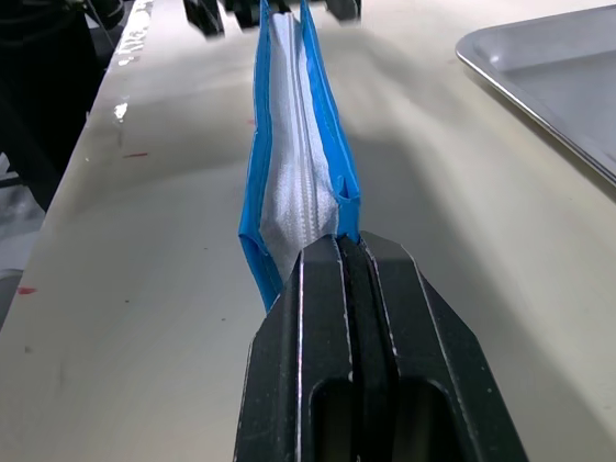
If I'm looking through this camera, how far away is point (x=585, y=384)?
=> ~5.7 in
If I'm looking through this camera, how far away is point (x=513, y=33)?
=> ~11.8 in
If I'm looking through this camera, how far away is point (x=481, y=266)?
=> ~7.3 in
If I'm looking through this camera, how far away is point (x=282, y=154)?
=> ~5.3 in
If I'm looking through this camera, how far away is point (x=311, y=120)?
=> ~5.8 in
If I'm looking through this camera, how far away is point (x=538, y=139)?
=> ~9.7 in
